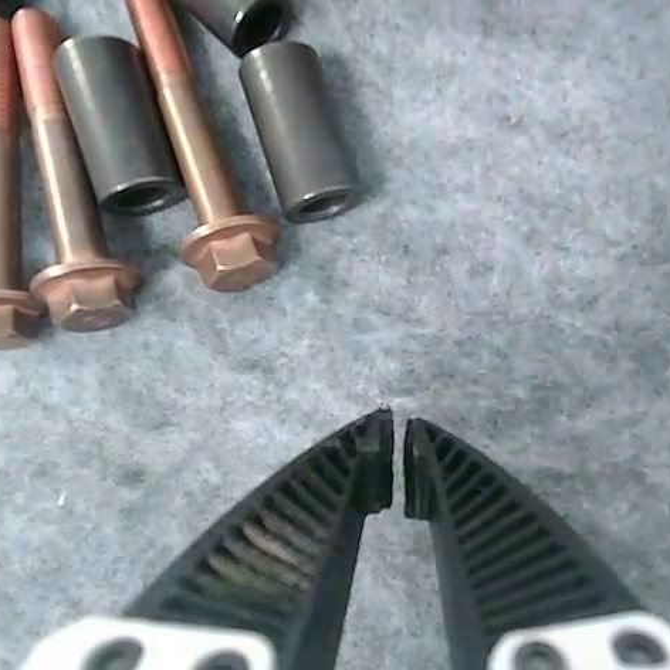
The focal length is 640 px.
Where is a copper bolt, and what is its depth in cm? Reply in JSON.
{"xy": [12, 311], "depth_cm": 13.7}
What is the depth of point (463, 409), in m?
0.143
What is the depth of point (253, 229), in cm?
13.4
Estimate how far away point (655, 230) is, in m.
0.145
